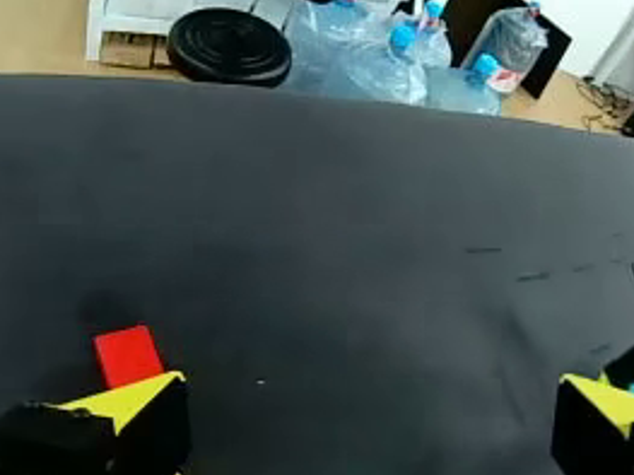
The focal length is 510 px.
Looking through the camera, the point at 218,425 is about 26 cm away.
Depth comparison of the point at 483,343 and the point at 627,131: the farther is the point at 627,131.
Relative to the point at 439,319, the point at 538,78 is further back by 177 cm.
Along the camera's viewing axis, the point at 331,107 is 46 cm out.
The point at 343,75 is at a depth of 126 cm.
